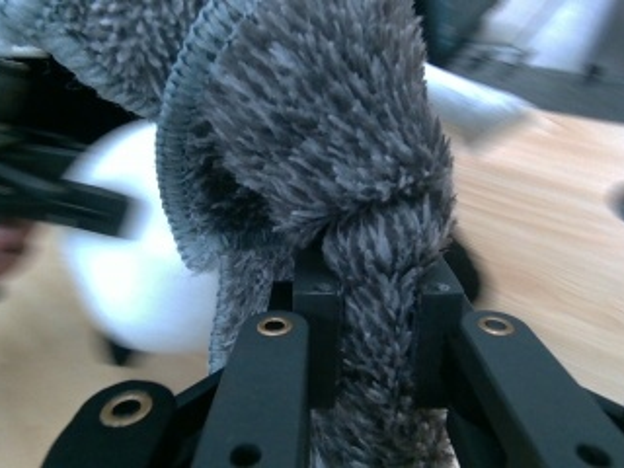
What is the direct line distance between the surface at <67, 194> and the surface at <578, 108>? roughly 148.9 centimeters
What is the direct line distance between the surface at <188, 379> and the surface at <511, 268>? roughly 24.5 centimeters
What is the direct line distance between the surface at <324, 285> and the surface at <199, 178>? roughly 4.5 centimeters
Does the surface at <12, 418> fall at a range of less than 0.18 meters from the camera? no
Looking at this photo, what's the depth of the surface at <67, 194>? Close to 21.8 centimeters.
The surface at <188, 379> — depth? It's roughly 30.9 centimeters from the lens.
